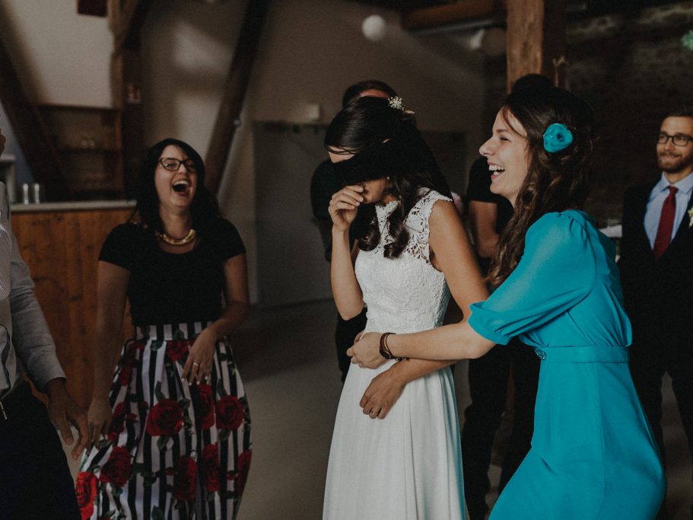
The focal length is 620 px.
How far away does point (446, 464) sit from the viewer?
65.3 inches

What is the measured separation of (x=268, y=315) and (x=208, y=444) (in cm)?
516

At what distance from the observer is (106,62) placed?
236 inches

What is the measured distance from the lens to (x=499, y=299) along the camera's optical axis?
1.32 m

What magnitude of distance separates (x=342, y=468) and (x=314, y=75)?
6703 millimetres

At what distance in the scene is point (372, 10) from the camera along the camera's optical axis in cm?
832

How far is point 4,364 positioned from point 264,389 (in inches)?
134

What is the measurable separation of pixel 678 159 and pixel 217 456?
2292mm

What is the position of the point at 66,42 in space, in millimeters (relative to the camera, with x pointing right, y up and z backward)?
(-2589, 2012, -5746)

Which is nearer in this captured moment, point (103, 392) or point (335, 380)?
point (103, 392)

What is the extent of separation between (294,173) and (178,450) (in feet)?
19.2

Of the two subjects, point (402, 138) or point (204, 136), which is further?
point (204, 136)

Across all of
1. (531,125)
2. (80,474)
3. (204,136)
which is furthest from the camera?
(204,136)

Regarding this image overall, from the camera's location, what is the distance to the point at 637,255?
9.31ft

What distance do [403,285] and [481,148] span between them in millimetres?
429

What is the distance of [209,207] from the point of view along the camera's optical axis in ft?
7.90

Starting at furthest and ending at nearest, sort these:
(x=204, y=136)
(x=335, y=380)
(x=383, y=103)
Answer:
(x=204, y=136) → (x=335, y=380) → (x=383, y=103)

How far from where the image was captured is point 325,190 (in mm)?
2435

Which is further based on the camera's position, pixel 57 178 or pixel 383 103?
pixel 57 178

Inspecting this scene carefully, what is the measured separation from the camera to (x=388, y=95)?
96.6 inches

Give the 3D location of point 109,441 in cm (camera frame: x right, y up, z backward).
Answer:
(-79, -61, -208)

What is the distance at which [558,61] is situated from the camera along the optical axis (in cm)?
358

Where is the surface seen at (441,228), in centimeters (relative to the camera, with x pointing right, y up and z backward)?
(25, 8, -165)
